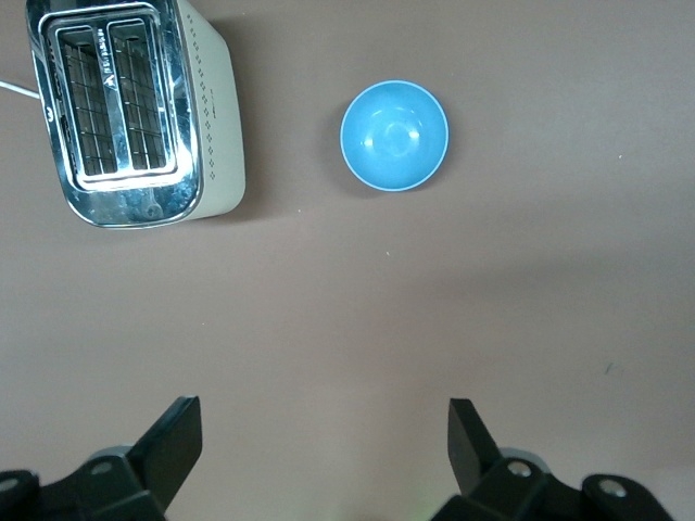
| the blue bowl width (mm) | 137 |
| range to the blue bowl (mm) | 556 |
